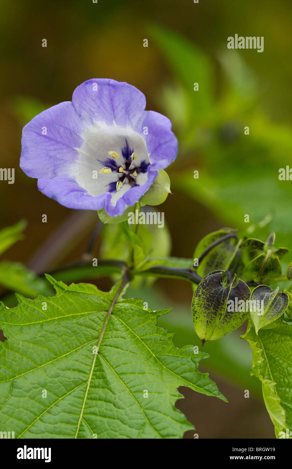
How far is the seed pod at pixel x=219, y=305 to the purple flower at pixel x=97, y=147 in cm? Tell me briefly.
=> About 5.7cm, straight-line.
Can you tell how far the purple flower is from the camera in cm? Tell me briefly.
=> 19.0cm, roughly.
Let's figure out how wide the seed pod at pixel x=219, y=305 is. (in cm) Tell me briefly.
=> About 2.0cm across.
